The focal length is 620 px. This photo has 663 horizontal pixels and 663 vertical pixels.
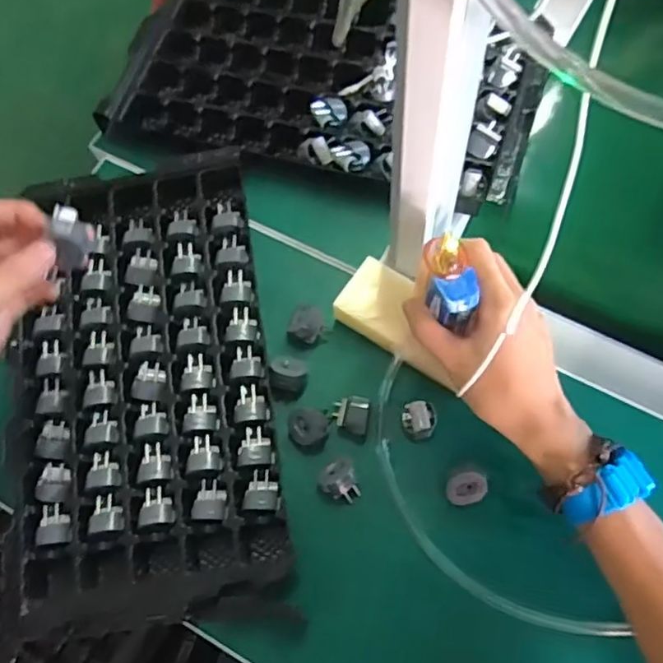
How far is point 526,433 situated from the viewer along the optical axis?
1.204ft

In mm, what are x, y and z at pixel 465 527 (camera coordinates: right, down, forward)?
(95, 140, 423)

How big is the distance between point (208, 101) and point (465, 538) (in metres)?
0.434

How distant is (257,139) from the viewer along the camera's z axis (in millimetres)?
556

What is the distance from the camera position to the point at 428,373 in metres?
0.461

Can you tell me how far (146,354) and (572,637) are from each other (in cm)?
36.1

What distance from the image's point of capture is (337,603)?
418 mm

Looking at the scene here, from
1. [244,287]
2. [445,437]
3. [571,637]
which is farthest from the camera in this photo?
[244,287]

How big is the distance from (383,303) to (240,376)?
12.2cm

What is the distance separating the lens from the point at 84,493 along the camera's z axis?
1.428 feet

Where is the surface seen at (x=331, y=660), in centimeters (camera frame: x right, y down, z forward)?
(0.0, 22.8, 40.4)

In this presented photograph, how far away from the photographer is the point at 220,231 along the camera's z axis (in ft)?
1.699

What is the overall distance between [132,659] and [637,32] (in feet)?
2.784

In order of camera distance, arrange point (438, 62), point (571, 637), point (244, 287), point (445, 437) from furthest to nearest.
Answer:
point (244, 287) → point (445, 437) → point (571, 637) → point (438, 62)

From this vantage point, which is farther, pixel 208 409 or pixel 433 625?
pixel 208 409

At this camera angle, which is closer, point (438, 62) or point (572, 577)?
point (438, 62)

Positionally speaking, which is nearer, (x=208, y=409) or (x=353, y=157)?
(x=208, y=409)

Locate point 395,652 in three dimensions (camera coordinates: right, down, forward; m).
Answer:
(0.044, 0.224, 0.406)

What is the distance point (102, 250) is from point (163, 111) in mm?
142

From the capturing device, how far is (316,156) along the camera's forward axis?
1.745ft

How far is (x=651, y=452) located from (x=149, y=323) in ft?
1.300

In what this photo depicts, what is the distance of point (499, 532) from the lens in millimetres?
415

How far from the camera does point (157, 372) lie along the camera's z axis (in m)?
0.467
